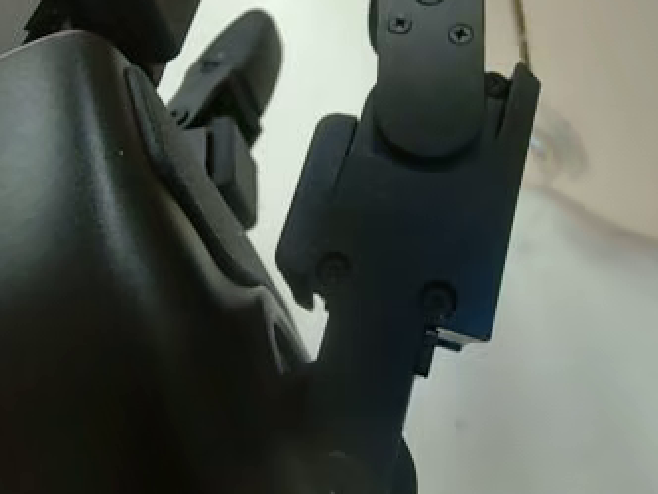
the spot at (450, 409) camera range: 22 centimetres.
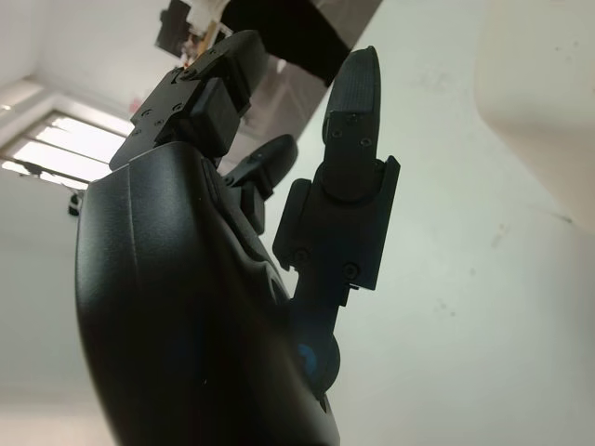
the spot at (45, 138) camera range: 325 centimetres.
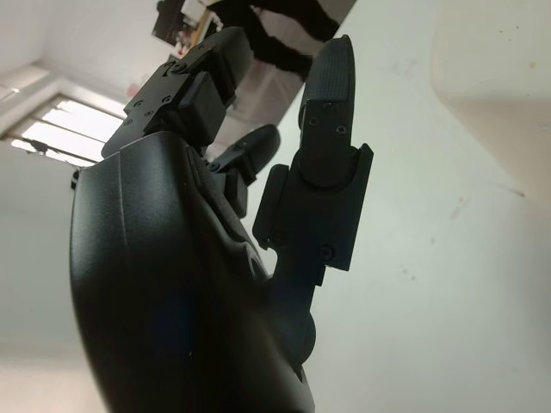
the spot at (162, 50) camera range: 319 centimetres.
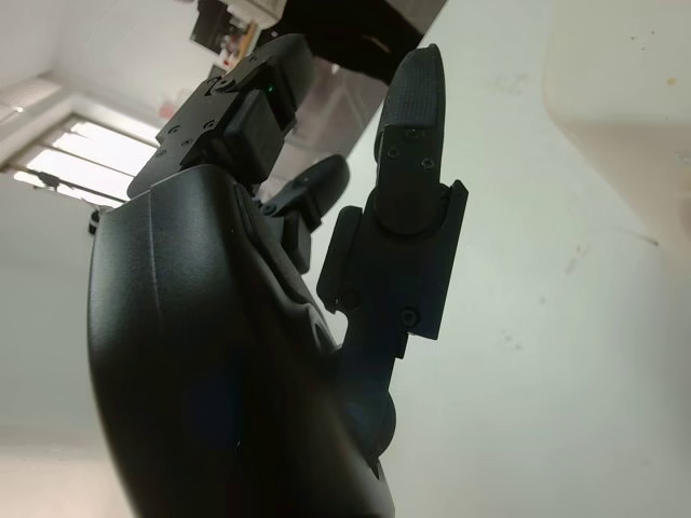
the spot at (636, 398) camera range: 17 centimetres.
